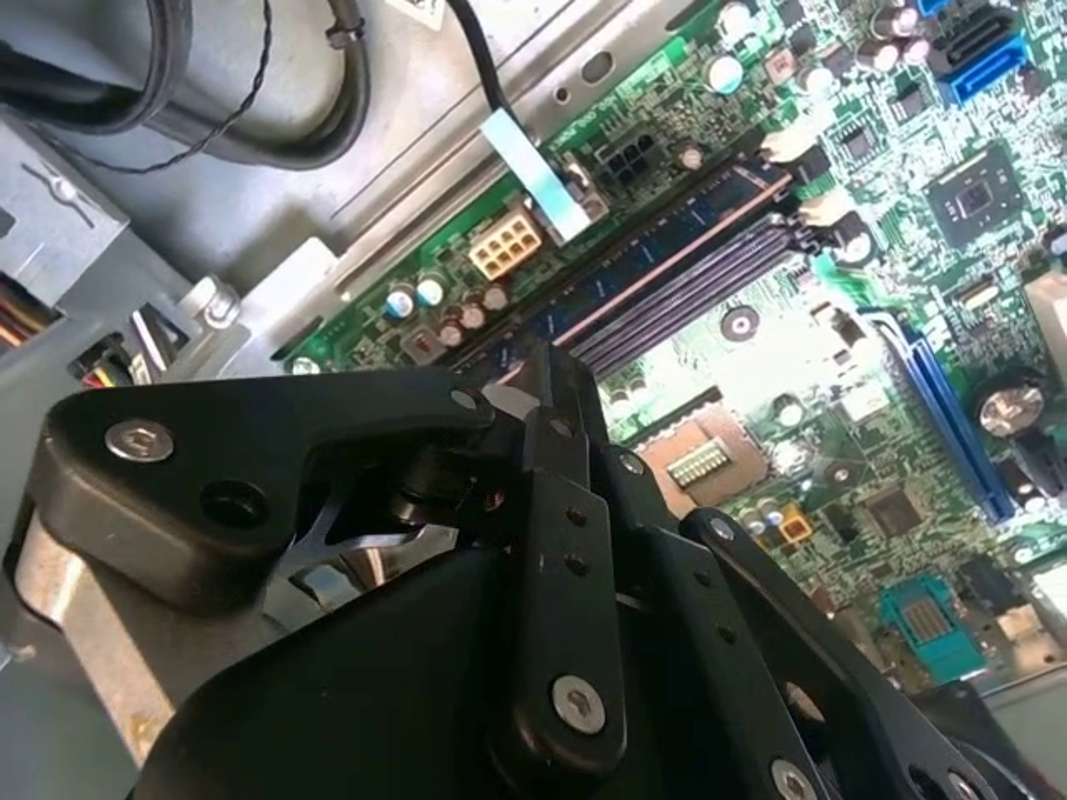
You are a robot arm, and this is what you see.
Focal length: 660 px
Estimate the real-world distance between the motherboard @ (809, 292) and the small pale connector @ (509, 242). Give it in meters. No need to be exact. Best guess: 0.09m.
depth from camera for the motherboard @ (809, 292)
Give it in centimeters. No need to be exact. It's about 20cm away.
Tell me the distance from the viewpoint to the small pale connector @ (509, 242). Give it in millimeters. 180mm or so.
